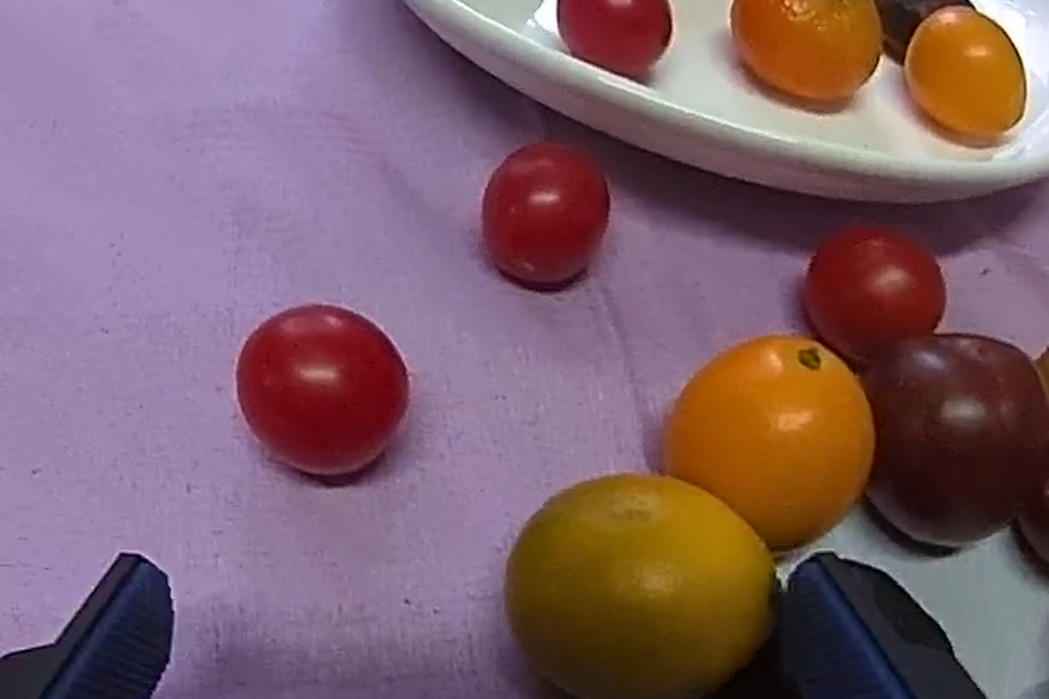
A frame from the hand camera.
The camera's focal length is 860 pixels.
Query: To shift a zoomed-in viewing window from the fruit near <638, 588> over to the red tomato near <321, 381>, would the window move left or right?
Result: Left.
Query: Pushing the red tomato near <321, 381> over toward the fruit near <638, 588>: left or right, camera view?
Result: Right.
